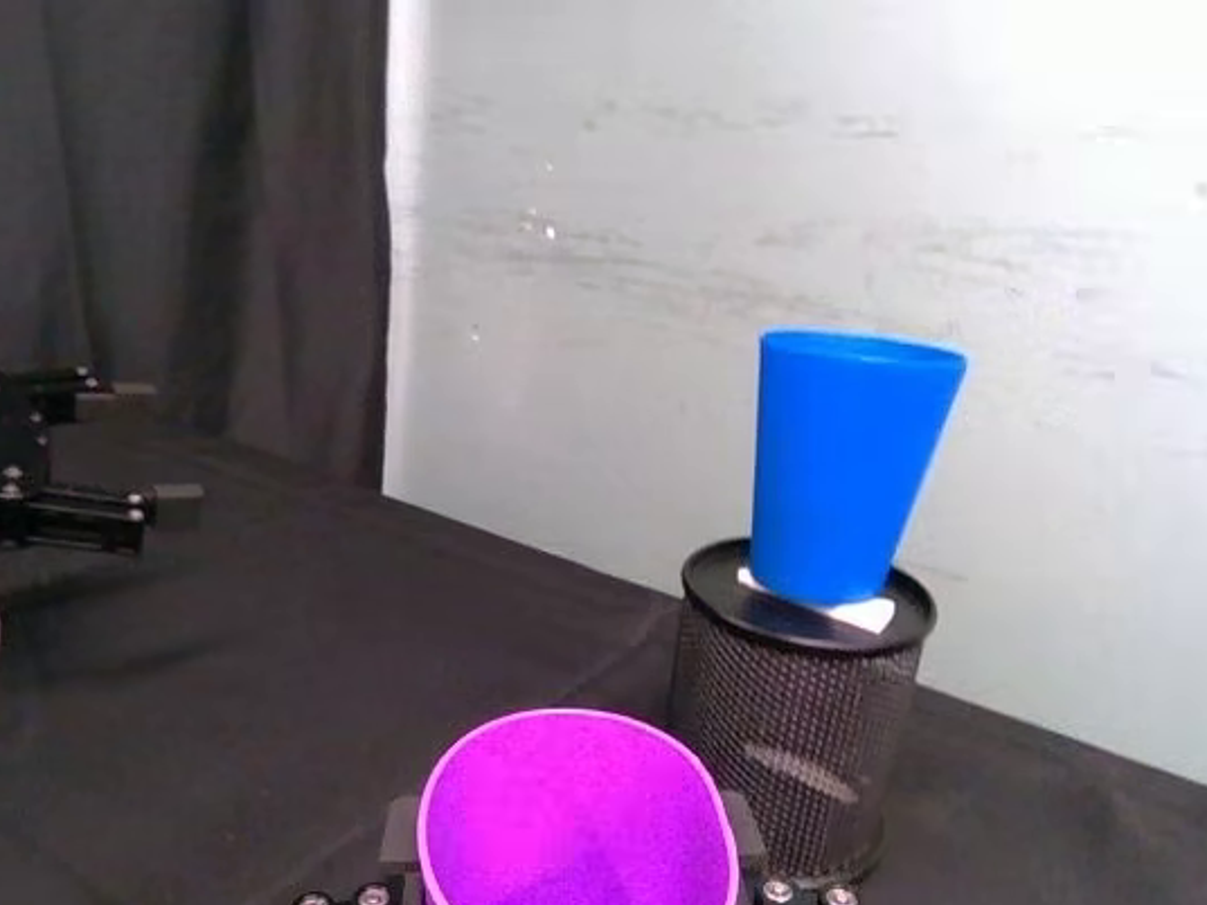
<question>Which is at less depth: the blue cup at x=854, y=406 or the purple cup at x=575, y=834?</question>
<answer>The purple cup</answer>
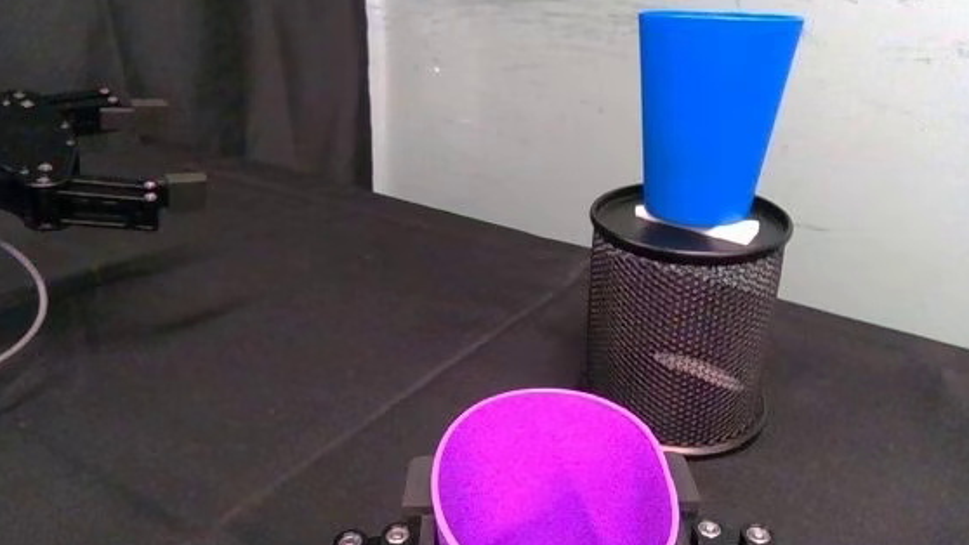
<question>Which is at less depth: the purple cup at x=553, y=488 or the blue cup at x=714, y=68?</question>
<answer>The purple cup</answer>
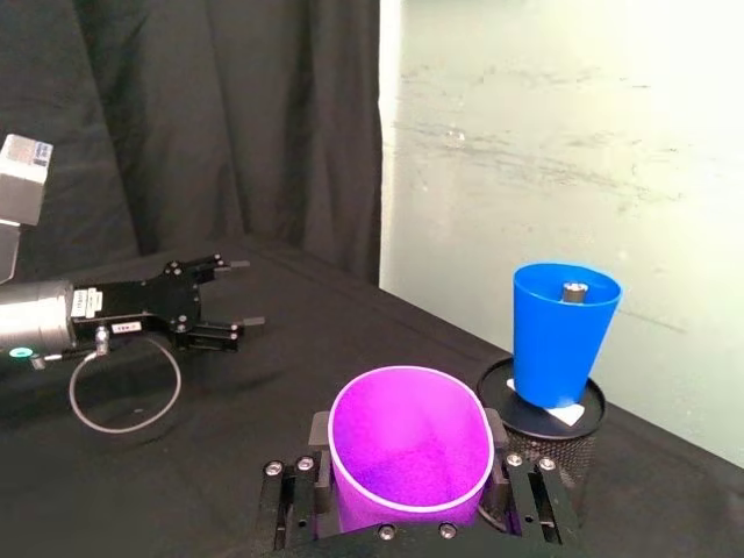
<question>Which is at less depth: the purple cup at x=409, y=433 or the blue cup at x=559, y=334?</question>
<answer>The purple cup</answer>
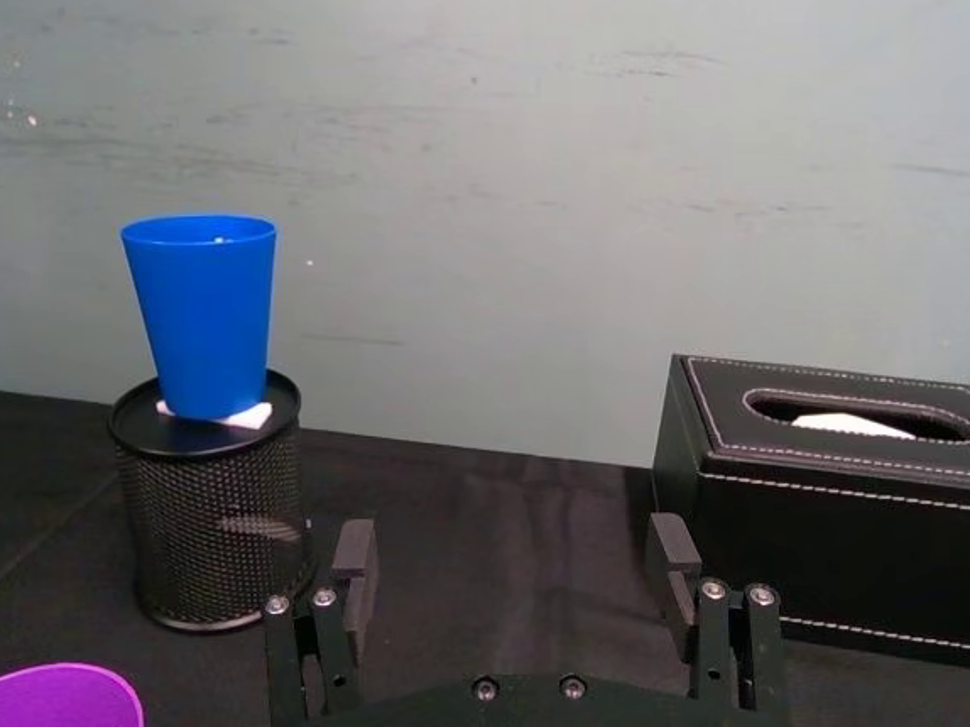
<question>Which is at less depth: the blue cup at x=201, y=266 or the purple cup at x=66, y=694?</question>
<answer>The purple cup</answer>
